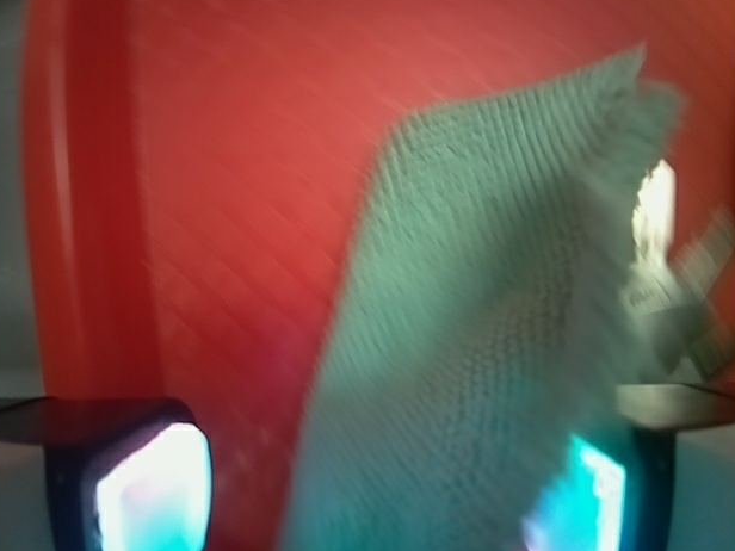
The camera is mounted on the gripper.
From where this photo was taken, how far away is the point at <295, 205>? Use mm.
I'd say 103 millimetres.
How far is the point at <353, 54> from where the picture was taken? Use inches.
4.0 inches.
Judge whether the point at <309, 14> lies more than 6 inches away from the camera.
no
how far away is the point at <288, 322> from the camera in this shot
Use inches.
Around 4.1 inches.
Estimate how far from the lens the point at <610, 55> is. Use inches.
Maybe 3.9 inches.
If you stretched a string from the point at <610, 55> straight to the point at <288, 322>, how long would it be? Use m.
Straight line: 0.110 metres.
